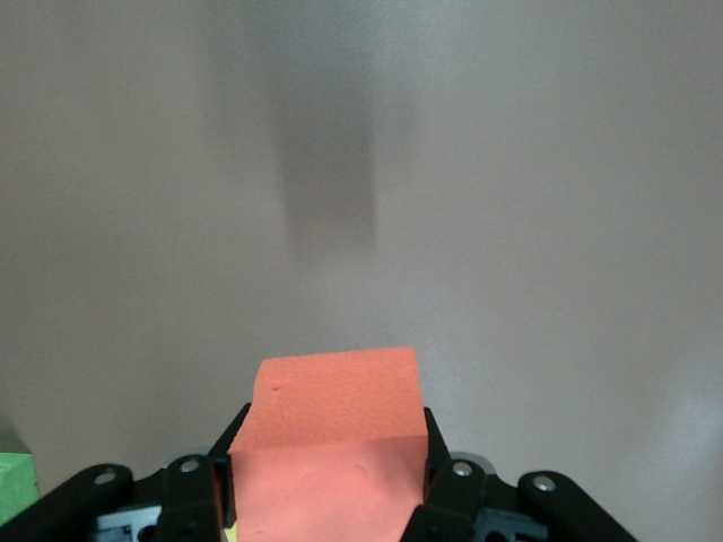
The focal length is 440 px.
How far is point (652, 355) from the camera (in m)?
0.35
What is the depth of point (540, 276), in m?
0.34
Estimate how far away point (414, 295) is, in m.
0.34
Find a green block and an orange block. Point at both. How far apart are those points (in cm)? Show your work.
Green block: pixel (24, 482), depth ≈ 37.6 cm
Orange block: pixel (328, 452), depth ≈ 12.2 cm
Gap in the image plane ≈ 31.3 cm
Depth gap = 37.6 - 12.2 = 25.4 cm
Distance = √(gap in the image plane² + depth gap²) = √(31.3² + 25.4²) = 40.3 cm
